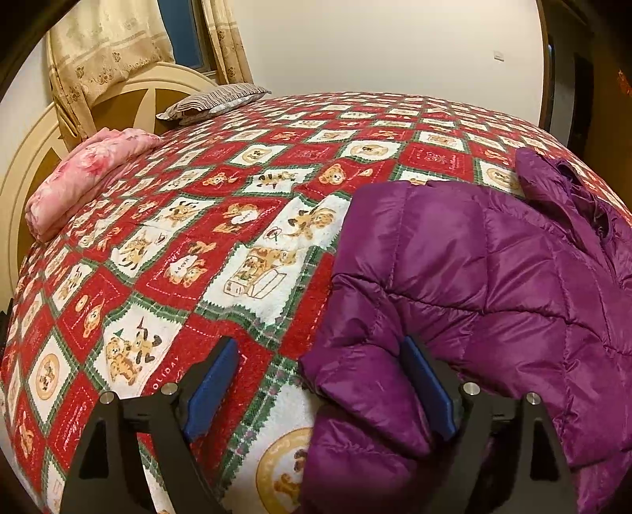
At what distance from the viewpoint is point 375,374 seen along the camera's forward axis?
8.7 cm

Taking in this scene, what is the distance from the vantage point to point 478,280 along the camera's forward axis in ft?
0.369

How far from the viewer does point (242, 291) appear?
15.7 centimetres

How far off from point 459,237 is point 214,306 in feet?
0.536

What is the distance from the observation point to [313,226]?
7.36 inches

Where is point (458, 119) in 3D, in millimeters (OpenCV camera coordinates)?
(374, -400, 480)

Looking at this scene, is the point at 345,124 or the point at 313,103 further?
the point at 313,103

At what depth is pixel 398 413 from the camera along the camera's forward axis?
0.249ft

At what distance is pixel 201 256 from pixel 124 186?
497 millimetres

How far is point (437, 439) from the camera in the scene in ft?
0.210

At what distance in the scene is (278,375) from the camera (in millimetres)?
113

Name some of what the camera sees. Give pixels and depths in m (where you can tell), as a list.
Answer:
- striped pillow (213,101): 0.892 m
- pink folded quilt (82,178)
- purple quilted puffer jacket (493,276): 0.113 m

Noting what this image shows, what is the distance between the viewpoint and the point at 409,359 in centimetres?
9.3

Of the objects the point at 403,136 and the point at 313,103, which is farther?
the point at 313,103

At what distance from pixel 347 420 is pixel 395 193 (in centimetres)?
14.1

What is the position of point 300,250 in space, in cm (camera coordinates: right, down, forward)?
(-1.2, -1.4, 17.5)

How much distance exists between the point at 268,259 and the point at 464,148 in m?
0.352

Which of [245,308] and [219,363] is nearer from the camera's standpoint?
[219,363]
